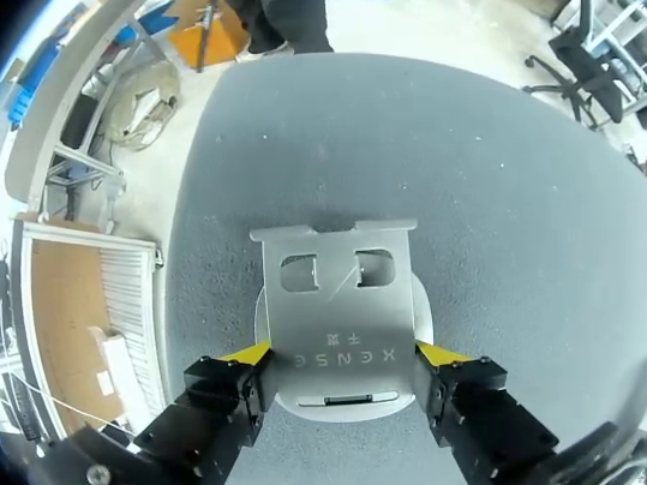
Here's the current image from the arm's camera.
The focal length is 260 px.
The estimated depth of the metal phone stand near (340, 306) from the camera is 10.0 cm.
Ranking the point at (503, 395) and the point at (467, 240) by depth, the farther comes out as the point at (467, 240).
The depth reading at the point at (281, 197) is 13.9 cm.
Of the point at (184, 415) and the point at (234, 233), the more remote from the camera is the point at (234, 233).
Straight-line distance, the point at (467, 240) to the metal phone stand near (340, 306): 8.5 cm.
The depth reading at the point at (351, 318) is 9.9 cm.
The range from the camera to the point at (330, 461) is 11.8 cm.
